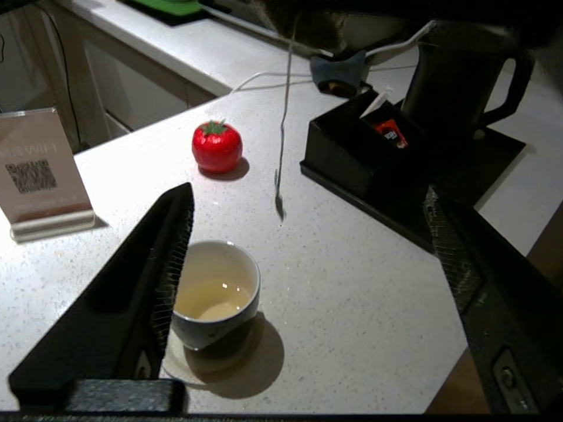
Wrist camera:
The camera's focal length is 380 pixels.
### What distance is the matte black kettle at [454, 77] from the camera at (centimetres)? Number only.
56.2

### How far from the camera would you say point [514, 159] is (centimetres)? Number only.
66.4

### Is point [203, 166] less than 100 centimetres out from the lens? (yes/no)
yes

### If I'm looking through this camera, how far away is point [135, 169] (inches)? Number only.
23.1

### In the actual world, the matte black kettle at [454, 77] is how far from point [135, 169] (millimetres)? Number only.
499

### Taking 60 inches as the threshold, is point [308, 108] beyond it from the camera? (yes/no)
no

